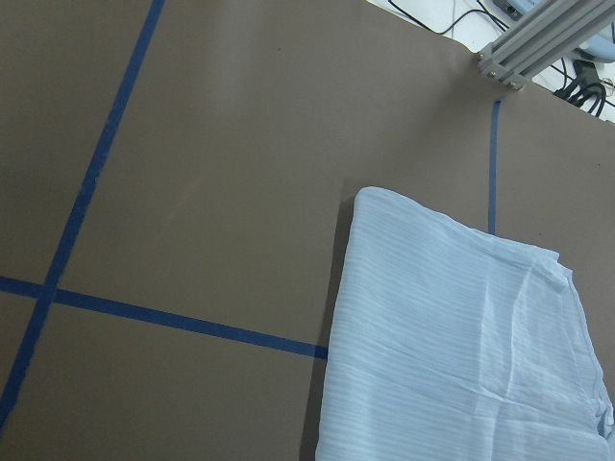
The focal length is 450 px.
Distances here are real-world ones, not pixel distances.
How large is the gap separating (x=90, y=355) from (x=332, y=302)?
19.6cm

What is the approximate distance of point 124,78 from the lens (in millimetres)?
380

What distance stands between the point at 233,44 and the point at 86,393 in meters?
0.329

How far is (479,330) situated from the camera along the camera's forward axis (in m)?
0.449

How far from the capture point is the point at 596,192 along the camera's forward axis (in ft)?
1.930

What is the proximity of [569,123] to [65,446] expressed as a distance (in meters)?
0.668

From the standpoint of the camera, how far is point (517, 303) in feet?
1.573

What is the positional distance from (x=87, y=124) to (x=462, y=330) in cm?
38.6

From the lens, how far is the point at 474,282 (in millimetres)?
464

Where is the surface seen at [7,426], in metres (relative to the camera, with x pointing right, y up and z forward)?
(-0.194, -0.125, 0.286)

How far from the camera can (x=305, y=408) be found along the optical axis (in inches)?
14.28

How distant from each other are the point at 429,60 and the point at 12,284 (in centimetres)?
48.0

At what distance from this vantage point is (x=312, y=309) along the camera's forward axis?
0.389 meters

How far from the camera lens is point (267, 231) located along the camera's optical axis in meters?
0.393

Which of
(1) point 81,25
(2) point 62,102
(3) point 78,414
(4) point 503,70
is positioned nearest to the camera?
(3) point 78,414

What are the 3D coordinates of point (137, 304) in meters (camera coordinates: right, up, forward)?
(-0.128, -0.054, 0.336)

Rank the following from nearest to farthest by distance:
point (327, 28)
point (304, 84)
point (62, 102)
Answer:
point (62, 102) < point (304, 84) < point (327, 28)

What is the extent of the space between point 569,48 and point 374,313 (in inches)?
14.68

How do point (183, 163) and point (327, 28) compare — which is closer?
point (183, 163)

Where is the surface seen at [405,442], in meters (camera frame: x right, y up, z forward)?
(0.085, -0.181, 0.387)

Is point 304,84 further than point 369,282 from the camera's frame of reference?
Yes

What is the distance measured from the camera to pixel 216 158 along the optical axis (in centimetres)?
39.3
